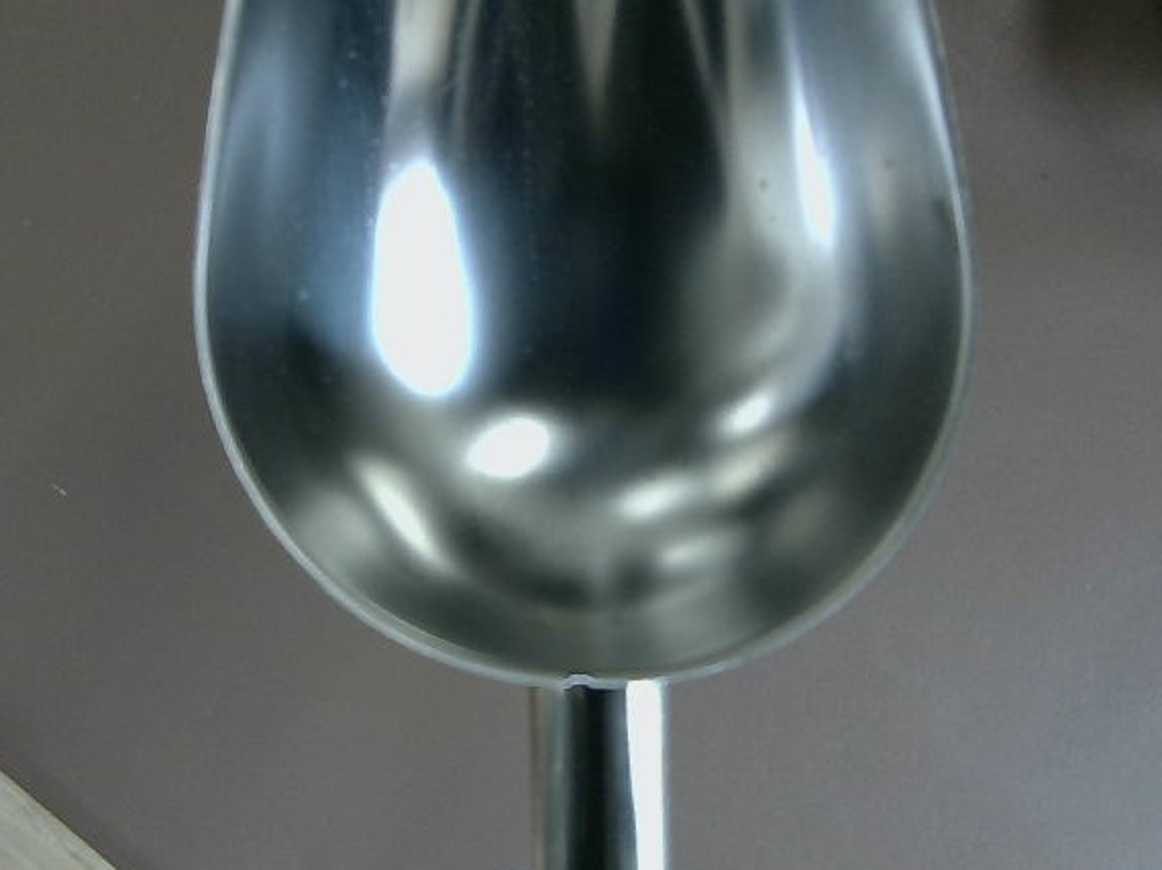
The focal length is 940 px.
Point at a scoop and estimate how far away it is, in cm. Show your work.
Pixel: (584, 239)
Opposite edges: (219, 421), (951, 421)
Apparent size = 951 - 219 = 732 px
True size ~ 11.9 cm
Depth = focal length * true size / apparent size = 940 * 11.9 / 732 = 15.3 cm
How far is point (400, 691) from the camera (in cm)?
33.8
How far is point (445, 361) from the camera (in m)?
0.152
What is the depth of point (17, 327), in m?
0.338
